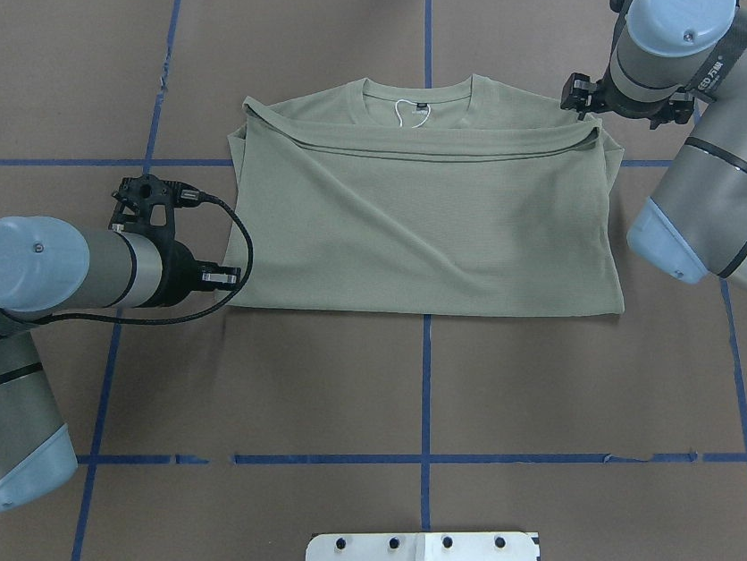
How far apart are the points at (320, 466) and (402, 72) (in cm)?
56.8
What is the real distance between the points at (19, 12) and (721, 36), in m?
1.03
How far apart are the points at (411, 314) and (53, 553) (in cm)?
49.1
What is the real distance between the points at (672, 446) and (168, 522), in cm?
60.8
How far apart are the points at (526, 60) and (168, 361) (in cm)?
66.8
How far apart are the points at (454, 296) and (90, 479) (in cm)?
48.7
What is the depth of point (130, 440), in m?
0.76
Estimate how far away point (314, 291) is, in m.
0.82
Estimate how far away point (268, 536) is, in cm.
72.8
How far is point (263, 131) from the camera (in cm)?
89.3
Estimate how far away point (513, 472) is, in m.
0.76
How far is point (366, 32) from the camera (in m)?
0.98
